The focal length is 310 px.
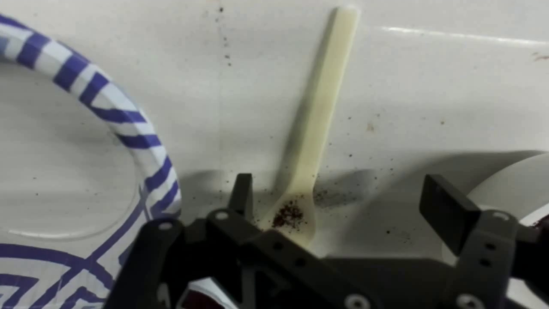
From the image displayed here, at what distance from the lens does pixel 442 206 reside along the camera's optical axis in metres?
0.140

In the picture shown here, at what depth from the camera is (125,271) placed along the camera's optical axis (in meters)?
0.087

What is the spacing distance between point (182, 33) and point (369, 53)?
0.083 m

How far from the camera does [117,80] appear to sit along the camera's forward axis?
0.139 m

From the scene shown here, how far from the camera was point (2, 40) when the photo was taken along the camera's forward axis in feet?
0.307

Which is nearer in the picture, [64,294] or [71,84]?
[71,84]

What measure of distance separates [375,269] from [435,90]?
0.352ft

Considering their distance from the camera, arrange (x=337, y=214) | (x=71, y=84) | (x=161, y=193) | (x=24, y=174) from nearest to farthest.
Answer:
(x=71, y=84) → (x=161, y=193) → (x=24, y=174) → (x=337, y=214)

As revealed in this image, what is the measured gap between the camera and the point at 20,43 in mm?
94

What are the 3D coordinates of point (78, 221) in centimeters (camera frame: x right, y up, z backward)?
(-10.8, -3.6, -17.2)

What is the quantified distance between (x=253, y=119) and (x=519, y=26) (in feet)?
0.429

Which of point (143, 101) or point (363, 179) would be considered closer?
point (143, 101)

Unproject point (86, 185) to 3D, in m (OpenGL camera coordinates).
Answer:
(-0.098, -0.015, -0.162)

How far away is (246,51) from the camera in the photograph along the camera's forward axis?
138mm

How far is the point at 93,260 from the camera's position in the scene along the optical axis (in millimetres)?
166

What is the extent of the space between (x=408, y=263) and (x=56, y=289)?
0.170 metres

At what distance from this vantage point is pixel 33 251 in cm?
16.9
